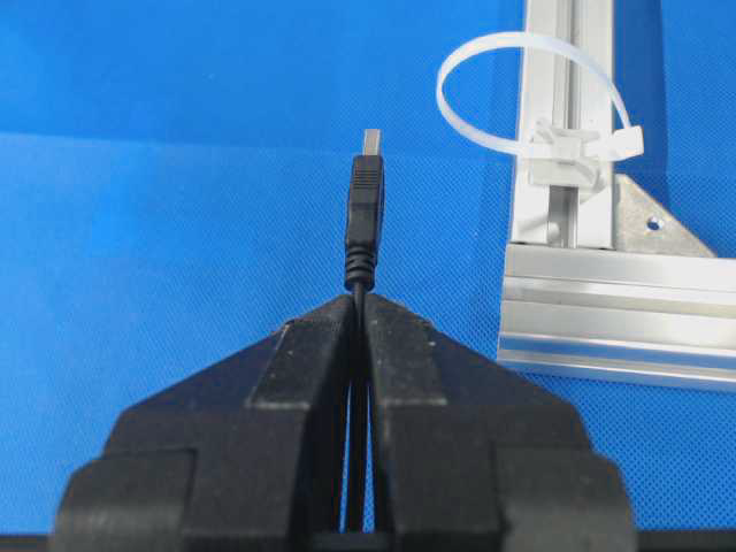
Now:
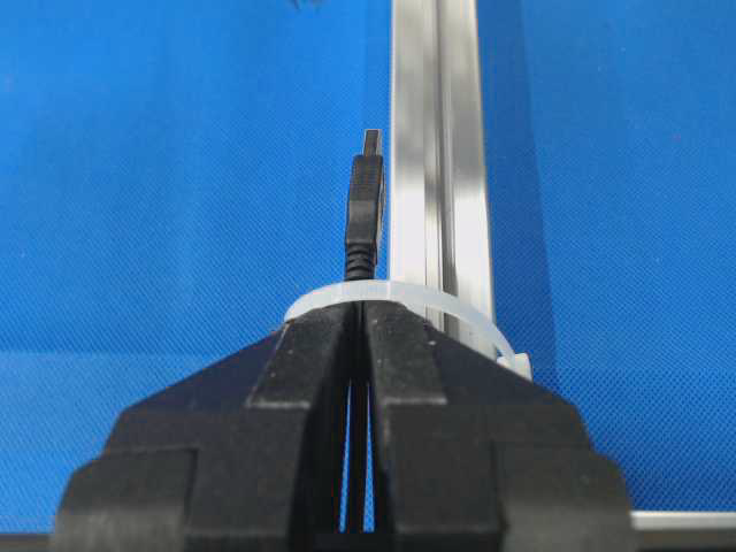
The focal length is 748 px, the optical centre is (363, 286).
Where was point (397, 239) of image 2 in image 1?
[531, 49]
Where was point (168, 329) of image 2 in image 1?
[328, 133]
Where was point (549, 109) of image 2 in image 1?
out of view
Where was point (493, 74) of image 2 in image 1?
out of view
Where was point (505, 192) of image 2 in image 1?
[630, 30]
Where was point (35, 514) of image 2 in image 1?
[220, 263]
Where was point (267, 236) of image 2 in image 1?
[414, 63]
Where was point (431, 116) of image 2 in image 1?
out of view
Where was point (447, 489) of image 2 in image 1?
on the gripper
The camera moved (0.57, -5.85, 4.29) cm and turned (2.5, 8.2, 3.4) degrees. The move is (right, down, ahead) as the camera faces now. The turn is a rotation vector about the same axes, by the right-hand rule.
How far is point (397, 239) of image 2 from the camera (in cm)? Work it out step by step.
Match in image 1: (531, 49)
Lens distortion: small
With the camera's turn undone = (531, 49) rotated by (-2.5, -8.2, -3.4) degrees = (407, 83)
Parallax in y = 83 - 239 = -156 px
Pixels from centre = 83 - 286 = -203 px
Depth = (focal length * move down - pixels from centre * move ahead) / parallax = (748 * (-5.85) - (-203) * 4.29) / (-156) = (-4375.8 - (-870.87)) / (-156) = -3504.93 / (-156) = 22.5 cm
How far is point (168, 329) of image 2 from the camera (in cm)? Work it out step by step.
Match in image 1: (328, 133)
Lens distortion: small
With the camera's turn undone = (328, 133) rotated by (-2.5, -8.2, -3.4) degrees = (212, 170)
Parallax in y = 170 - 329 = -159 px
Pixels from centre = 170 - 286 = -116 px
Depth = (focal length * move down - pixels from centre * move ahead) / parallax = (748 * (-5.85) - (-116) * 4.29) / (-159) = (-4375.8 - (-497.64)) / (-159) = -3878.16 / (-159) = 24.4 cm
